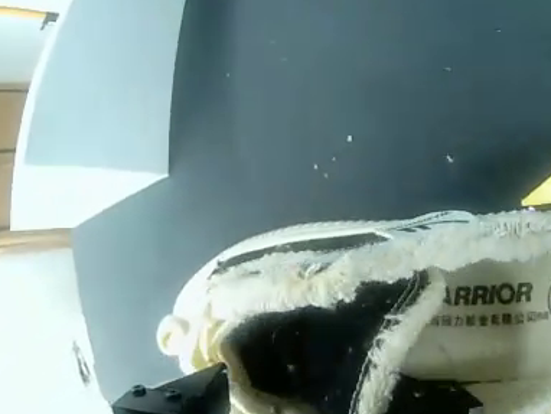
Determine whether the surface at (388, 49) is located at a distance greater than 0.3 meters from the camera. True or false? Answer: False.
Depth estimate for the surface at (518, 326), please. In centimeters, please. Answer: 8.8 centimeters.
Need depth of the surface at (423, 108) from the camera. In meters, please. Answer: 0.144 meters.
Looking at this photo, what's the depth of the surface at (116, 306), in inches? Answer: 14.6 inches.
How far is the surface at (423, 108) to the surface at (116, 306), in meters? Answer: 0.422 meters.
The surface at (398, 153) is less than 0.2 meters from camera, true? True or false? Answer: True.
